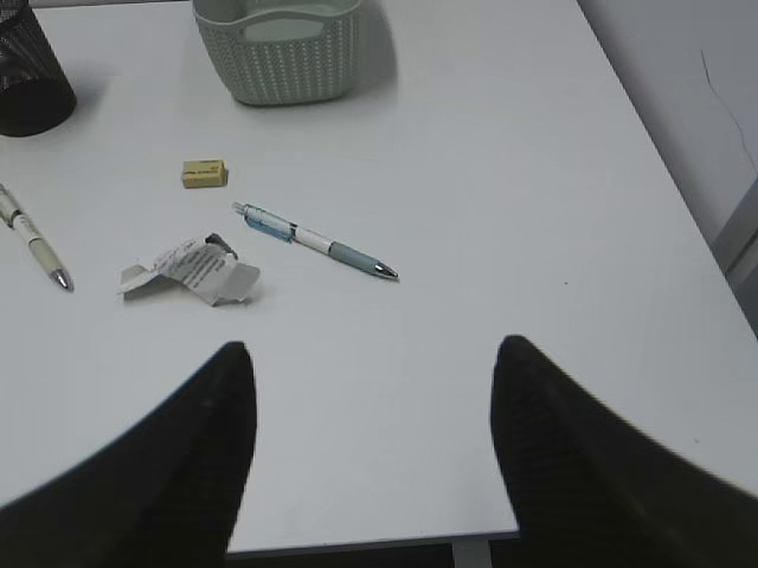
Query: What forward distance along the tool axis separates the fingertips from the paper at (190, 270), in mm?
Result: 261 millimeters
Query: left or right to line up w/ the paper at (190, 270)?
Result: left
